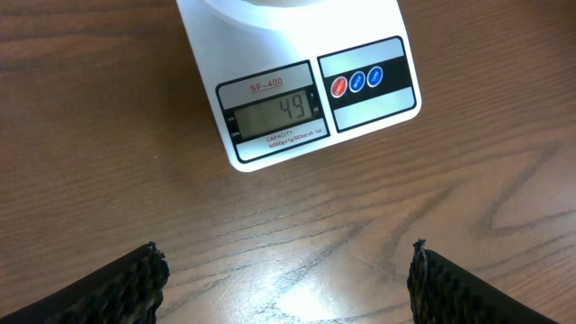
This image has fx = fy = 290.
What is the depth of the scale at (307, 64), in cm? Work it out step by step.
Actual size ≈ 15.1 cm
Edges: (205, 88), (403, 25)
Apparent size = √((403 - 205)² + (88 - 25)²) = 208 px
Depth = focal length × actual size / apparent size = 290 × 15.1 / 208 = 21.1 cm
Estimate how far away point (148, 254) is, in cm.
8.8
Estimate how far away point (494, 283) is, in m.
0.248
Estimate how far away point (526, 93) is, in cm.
25.8
